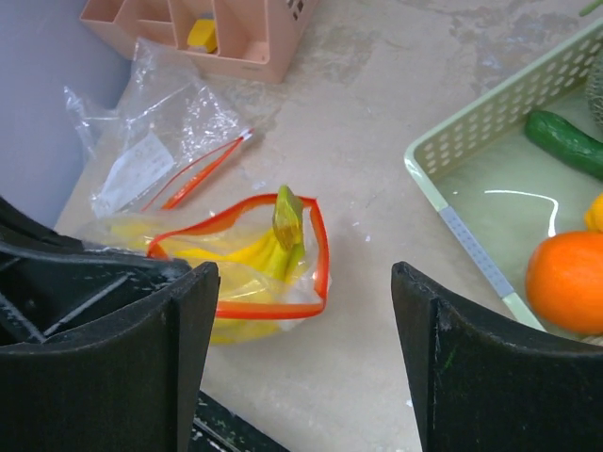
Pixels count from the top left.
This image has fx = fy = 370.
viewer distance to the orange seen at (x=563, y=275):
0.266 m
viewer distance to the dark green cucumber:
0.334 m
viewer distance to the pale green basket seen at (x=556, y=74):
0.319 m
